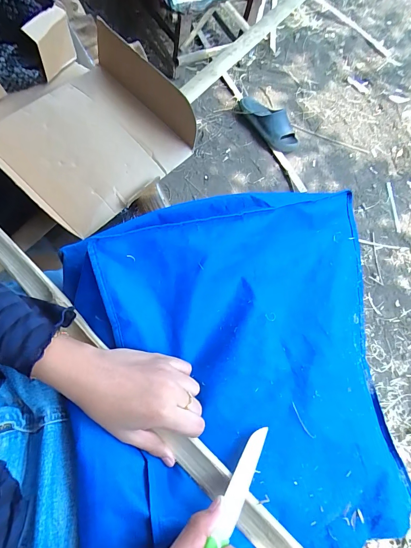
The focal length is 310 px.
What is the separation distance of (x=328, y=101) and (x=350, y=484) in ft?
4.706

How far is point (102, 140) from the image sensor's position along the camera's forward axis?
524 millimetres

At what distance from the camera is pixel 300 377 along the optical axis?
1.114 feet

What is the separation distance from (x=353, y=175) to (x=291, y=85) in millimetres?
490

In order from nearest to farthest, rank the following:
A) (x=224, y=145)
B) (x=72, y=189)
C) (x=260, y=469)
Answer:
(x=260, y=469) → (x=72, y=189) → (x=224, y=145)

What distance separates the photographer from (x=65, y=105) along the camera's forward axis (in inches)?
21.19

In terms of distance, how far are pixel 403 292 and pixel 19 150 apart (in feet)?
3.918

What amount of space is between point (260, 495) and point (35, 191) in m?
0.498

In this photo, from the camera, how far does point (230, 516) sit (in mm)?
272

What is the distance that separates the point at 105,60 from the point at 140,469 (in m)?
0.650

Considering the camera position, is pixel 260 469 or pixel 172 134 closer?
pixel 260 469

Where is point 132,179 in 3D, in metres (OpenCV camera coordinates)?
(-0.120, -0.155, 0.506)

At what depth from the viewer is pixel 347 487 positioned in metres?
0.334

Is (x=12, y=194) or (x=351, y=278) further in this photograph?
(x=12, y=194)

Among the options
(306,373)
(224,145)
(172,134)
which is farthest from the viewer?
(224,145)

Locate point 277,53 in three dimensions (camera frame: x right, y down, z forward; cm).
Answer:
(32.4, -99.7, 139.4)

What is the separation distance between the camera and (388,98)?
1341 mm

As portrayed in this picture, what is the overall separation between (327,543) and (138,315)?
33.5 centimetres

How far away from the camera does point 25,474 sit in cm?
28.7

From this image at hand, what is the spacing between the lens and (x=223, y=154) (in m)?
1.209

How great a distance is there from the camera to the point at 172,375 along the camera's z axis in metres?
0.302

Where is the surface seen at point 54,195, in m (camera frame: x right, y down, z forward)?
(-0.235, -0.122, 0.480)

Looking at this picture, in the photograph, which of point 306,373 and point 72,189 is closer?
point 306,373
